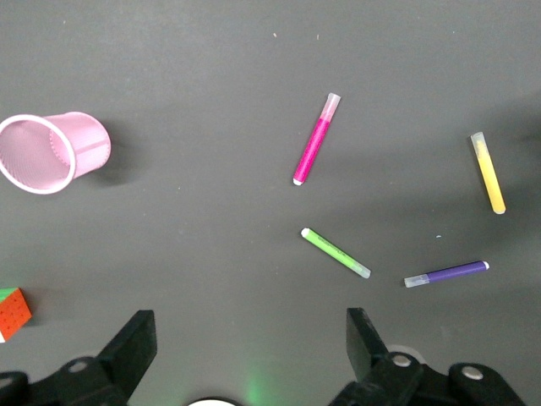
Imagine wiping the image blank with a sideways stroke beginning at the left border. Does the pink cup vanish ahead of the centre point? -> yes
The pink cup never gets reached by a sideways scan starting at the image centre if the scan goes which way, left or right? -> right
